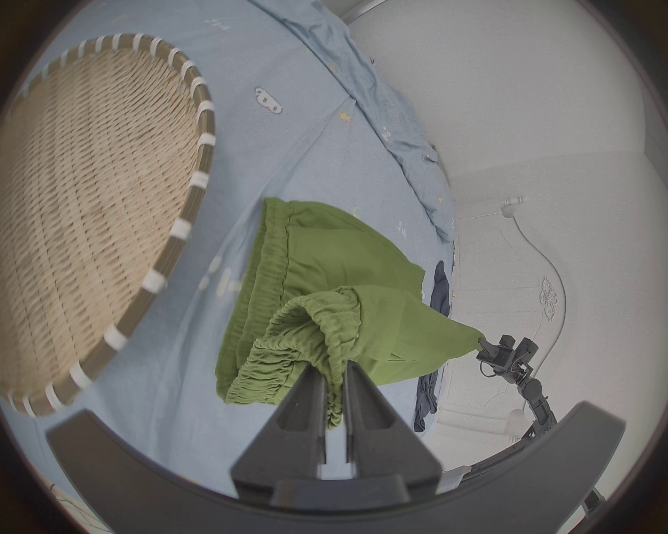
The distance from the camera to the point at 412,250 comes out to 19in.
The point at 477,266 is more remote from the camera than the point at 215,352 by 31in.
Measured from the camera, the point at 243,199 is 7in away.
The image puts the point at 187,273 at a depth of 5in.
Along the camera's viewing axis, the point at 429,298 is 23in out.
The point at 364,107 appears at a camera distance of 15in.
